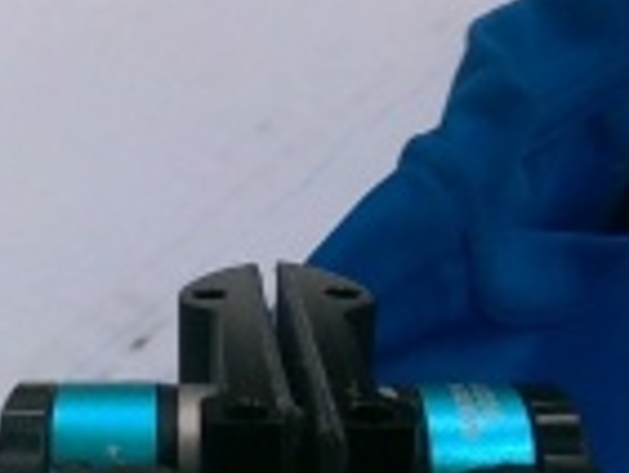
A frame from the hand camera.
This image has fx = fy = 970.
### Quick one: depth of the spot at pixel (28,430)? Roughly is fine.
0.08 m

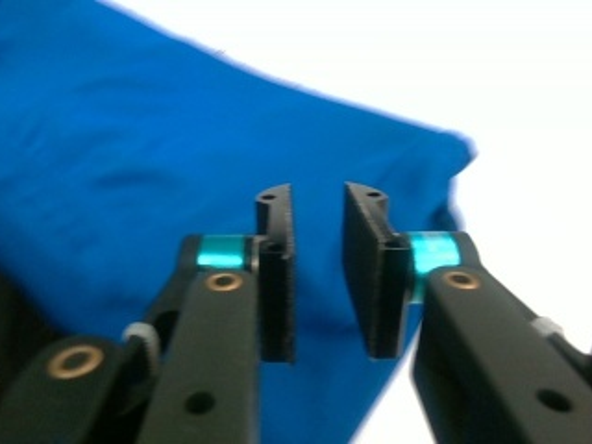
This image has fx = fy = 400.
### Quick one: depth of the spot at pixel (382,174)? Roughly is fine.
0.23 m

